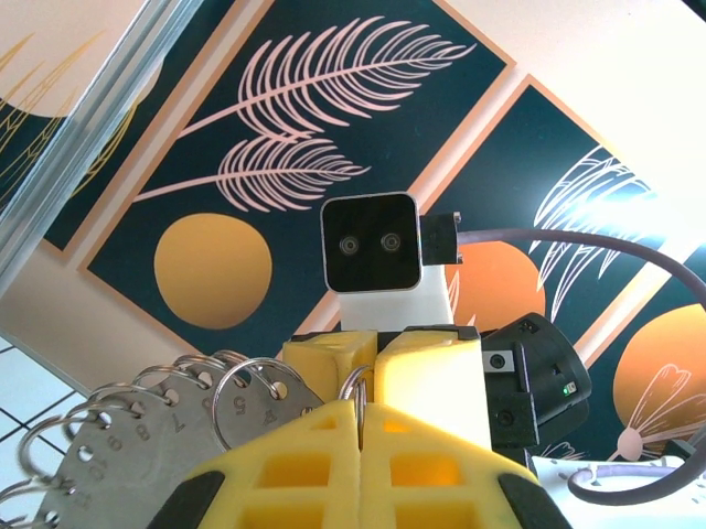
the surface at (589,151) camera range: 62 centimeters
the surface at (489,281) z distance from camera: 65 centimeters
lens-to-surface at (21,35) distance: 45 centimeters
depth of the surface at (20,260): 65 centimeters
